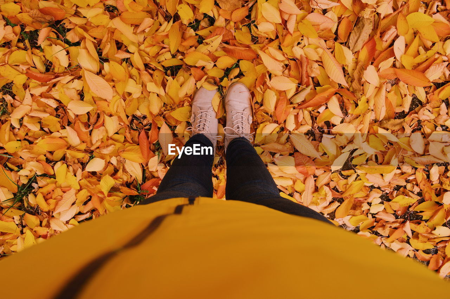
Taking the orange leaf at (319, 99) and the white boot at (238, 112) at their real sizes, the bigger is the white boot.
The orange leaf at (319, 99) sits 85.7 cm from the camera.
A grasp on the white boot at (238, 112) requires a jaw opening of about 9.1 cm.
